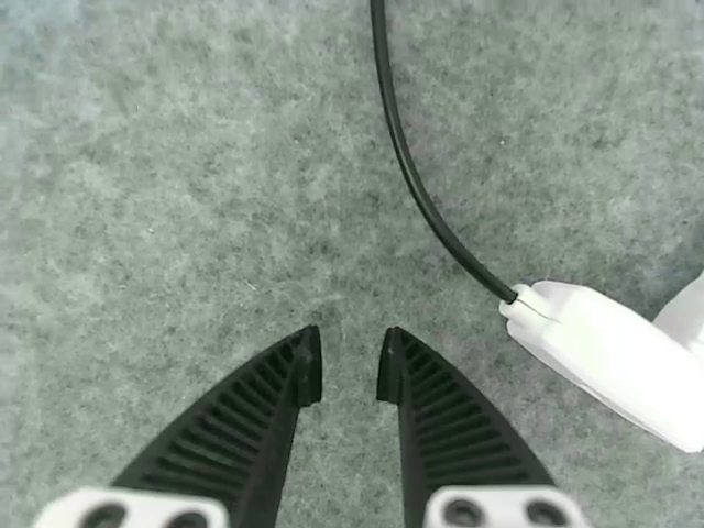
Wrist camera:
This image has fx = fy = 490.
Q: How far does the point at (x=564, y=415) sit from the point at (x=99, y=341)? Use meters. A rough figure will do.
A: It's about 0.14 m.
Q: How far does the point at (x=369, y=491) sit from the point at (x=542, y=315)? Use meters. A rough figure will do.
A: It's about 0.07 m.
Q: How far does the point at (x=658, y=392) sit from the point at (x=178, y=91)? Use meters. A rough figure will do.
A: It's about 0.15 m.
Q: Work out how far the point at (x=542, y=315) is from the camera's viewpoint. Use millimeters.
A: Depth: 125 mm.
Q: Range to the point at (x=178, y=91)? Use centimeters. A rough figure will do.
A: Around 14 cm.
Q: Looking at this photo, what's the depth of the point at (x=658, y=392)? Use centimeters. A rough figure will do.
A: Estimated at 12 cm.
